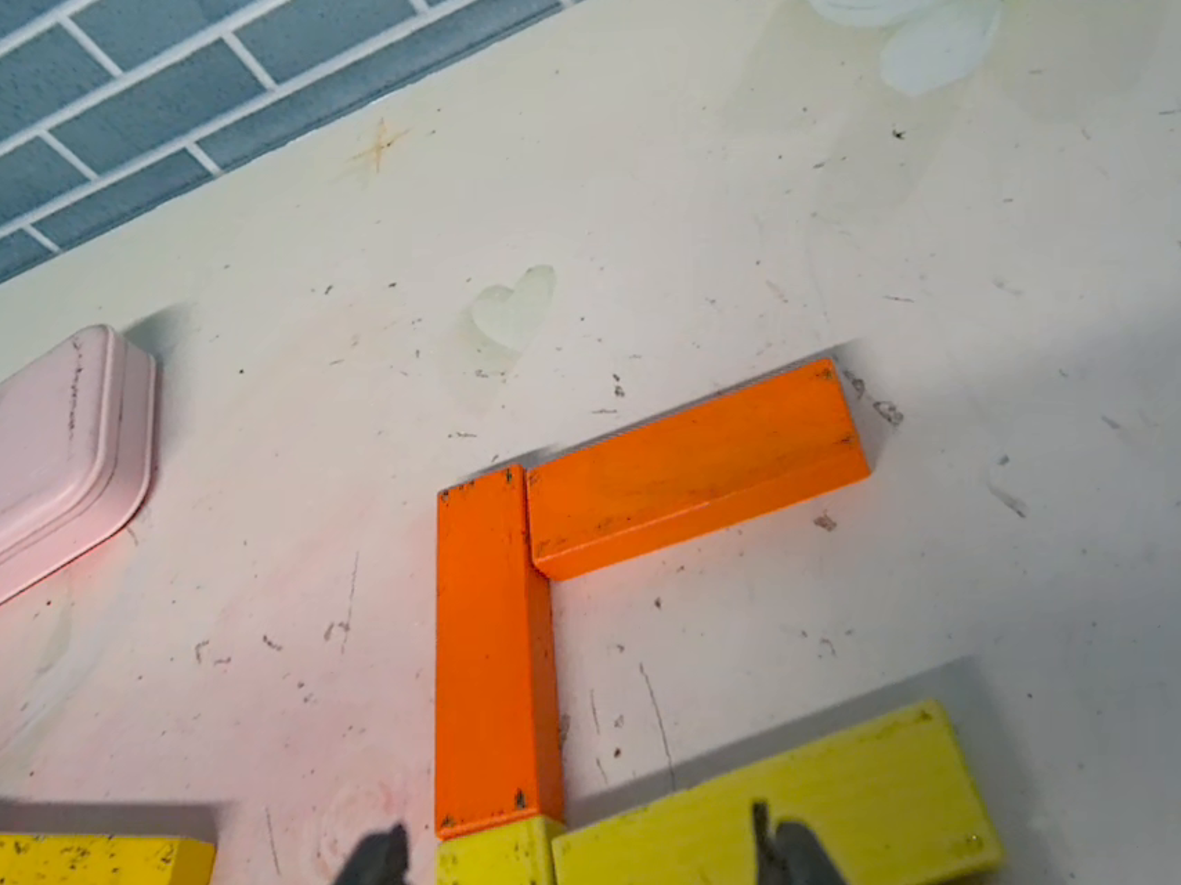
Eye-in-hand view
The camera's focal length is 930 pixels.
(1) How long does the orange bar seen at [743, 454] measure from end to end?
Solution: approx. 3.5 inches
(2) check: width of the orange bar seen at [743, 454] < 2 inches? (Y/N)
Solution: Y
(3) Which of the orange bar seen at [743, 454] or the yellow building block seen at [660, 869] is the shorter distance from the camera?
Solution: the yellow building block
